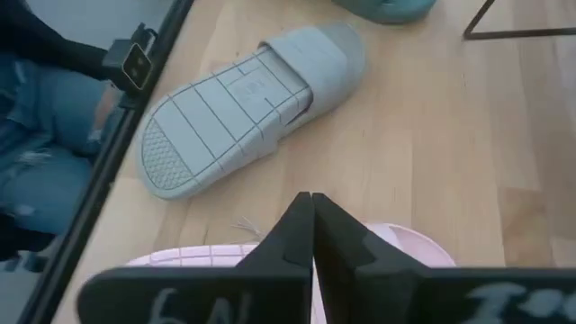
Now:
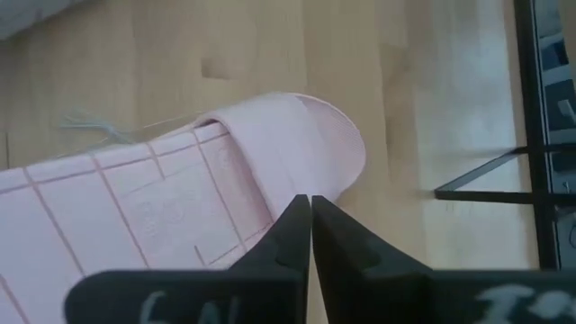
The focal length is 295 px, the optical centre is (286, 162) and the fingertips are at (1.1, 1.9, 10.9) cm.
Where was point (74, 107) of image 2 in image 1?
[241, 215]
